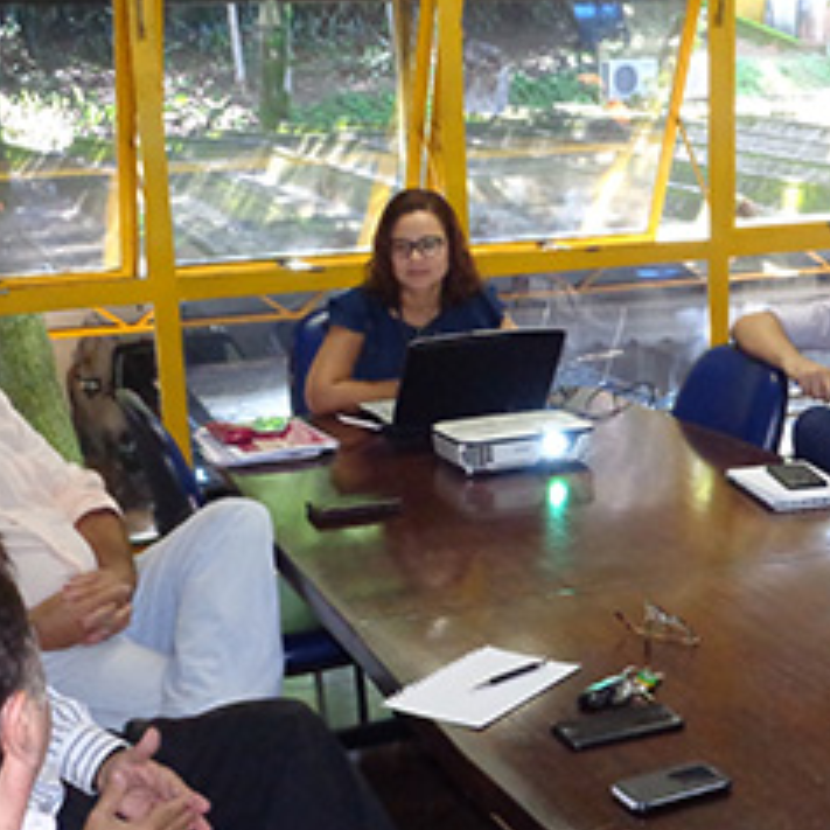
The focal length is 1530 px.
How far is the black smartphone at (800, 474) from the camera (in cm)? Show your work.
Edge pixels: (766, 467), (827, 484)
True span across the line of sight ≈ 13.0 cm
Span in the image = √((827 - 766)² + (484 - 467)²) = 63 px
Distance = focal length × true span / span in the image = 1530 × 13.0 / 63 = 315.7 cm
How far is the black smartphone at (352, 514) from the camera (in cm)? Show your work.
Edge pixels: (305, 515), (400, 511)
True span across the line of sight ≈ 19.0 cm
Span in the image = √((400 - 305)² + (515 - 511)²) = 95 px
Distance = focal length × true span / span in the image = 1530 × 19.0 / 95 = 306.0 cm
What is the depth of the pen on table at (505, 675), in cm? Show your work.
Edge pixels: (475, 688), (544, 661)
True span across the line of sight ≈ 10.8 cm
Span in the image = √((544 - 475)² + (688 - 661)²) = 74 px
Distance = focal length × true span / span in the image = 1530 × 10.8 / 74 = 223.3 cm
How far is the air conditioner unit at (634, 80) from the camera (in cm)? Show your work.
Edge pixels: (602, 78), (659, 78)
True span across the line of sight ≈ 22.1 cm
Span in the image = 659 - 602 = 57 px
Distance = focal length × true span / span in the image = 1530 × 22.1 / 57 = 593.2 cm
